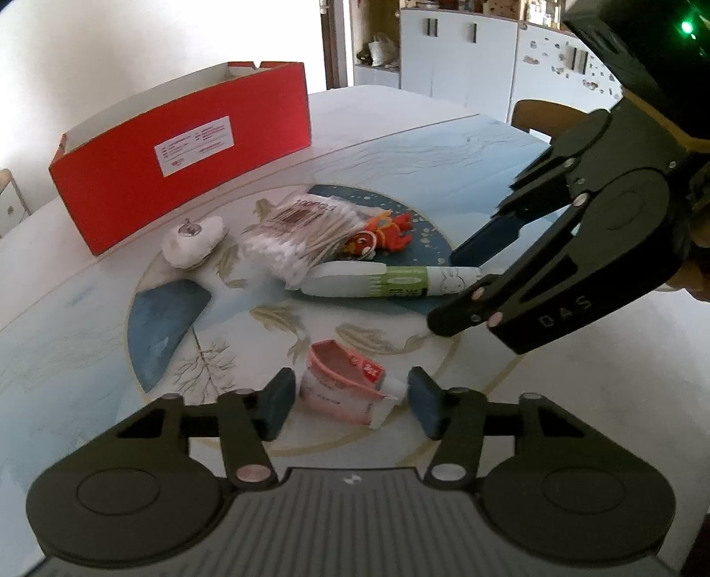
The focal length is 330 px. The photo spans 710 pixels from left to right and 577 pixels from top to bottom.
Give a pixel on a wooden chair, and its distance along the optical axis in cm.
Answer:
(537, 116), 51.2 cm

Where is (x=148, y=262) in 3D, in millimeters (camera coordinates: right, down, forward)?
(-172, -28, 244)

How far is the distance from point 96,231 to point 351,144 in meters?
0.30

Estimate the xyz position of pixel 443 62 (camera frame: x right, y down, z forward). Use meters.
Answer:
(0.646, -1.637, 1.851)

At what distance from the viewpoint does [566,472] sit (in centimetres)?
4.9

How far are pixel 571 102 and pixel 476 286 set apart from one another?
6.463 feet

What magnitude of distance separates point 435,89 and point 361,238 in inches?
95.91

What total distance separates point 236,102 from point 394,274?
236mm

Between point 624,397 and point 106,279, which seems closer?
point 624,397

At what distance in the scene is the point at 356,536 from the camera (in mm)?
42

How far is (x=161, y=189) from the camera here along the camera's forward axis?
10.76 inches

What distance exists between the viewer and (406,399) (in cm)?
16.0

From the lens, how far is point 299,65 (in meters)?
0.29

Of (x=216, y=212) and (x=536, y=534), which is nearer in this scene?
(x=536, y=534)

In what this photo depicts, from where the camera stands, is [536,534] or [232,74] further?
[232,74]

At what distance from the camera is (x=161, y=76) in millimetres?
799

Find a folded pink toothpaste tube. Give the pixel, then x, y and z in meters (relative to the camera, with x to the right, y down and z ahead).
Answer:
[341, 381], at (-0.004, 0.036, 0.137)

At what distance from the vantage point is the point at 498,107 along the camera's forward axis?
68.42 inches

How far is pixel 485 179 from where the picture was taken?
1.006ft
